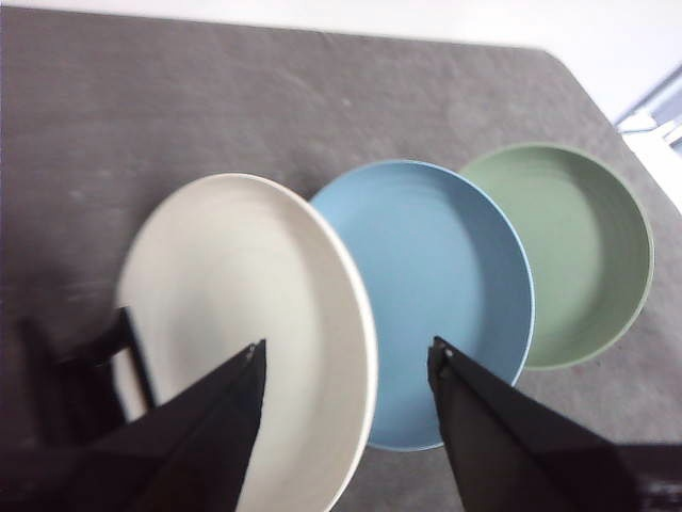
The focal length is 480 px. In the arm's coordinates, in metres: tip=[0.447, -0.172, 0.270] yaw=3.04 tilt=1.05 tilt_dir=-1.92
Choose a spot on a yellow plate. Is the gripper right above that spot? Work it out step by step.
Yellow plate: pixel (236, 289)
Where the gripper would land: below the image
Offset right in the image ≈ -0.014 m
Offset up in the image ≈ 0.104 m
Image right, in the arm's axes = (cos(yaw), sin(yaw)) = (cos(3.04), sin(3.04)) = (-0.995, 0.101)
Image up, in the arm's axes = (-sin(yaw), cos(yaw)) = (-0.101, -0.995)
Move = offset right * image right + offset up * image up = -0.014 * (-0.995, 0.101) + 0.104 * (-0.101, -0.995) = (0.003, -0.105) m
Target = tip + move = (0.447, -0.172) + (0.003, -0.105) = (0.450, -0.277) m
Distance to move = sqrt(0.003^2 + (-0.105)^2) = 0.105 m
Lined up (within 0.02 m)? 0.105 >= 0.02, so no
